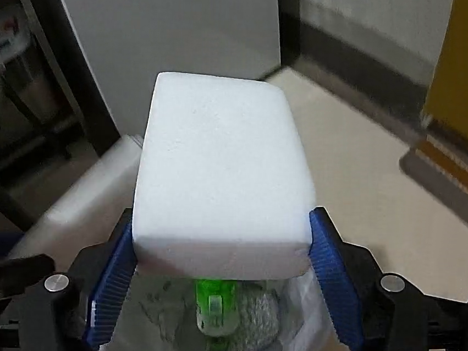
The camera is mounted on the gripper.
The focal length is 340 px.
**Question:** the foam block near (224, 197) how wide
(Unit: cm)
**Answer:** 6.7cm

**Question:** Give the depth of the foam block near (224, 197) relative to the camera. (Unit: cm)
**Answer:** 11.8cm

